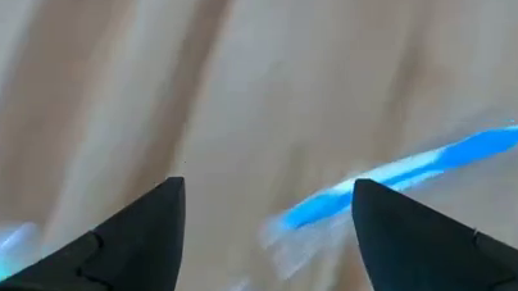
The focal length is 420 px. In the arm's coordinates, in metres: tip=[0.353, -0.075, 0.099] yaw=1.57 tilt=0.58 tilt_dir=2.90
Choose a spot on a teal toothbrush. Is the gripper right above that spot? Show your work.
Teal toothbrush: pixel (432, 158)
Where the gripper would land: (224, 211)
Offset right in the image ~ 0.102 m
Offset up in the image ~ 0.025 m
Image right, in the arm's axes = (cos(yaw), sin(yaw)) = (cos(1.57), sin(1.57)) = (0.001, 1.000)
Image up, in the arm's axes = (-sin(yaw), cos(yaw)) = (-1.000, 0.001)
Move = offset right * image right + offset up * image up = 0.102 * (0.001, 1.000) + 0.025 * (-1.000, 0.001) = (-0.025, 0.102) m
New position = tip + move = (0.353, -0.075) + (-0.025, 0.102) = (0.328, 0.027) m
Distance to move = sqrt((-0.025)**2 + 0.102**2) = 0.105 m
Lined up (within 0.02 m)? 0.105 >= 0.02, so no
